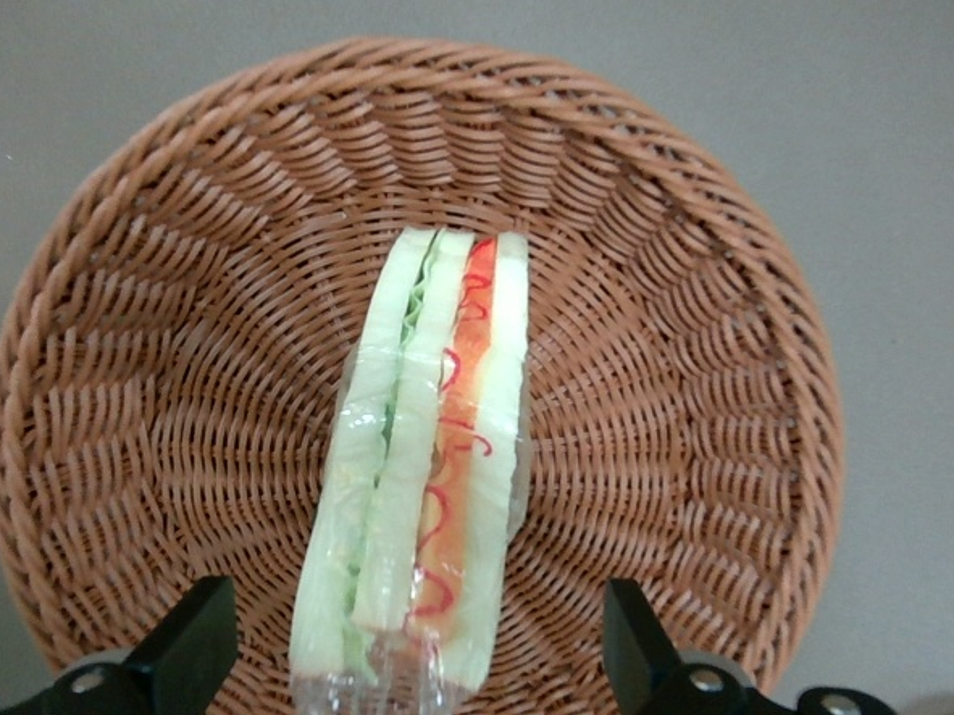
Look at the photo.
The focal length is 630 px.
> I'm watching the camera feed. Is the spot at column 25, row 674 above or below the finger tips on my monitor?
below
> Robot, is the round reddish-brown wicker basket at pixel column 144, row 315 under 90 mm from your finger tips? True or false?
false
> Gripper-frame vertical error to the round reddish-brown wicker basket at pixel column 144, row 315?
up 67 mm
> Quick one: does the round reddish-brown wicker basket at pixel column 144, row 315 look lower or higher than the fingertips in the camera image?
higher
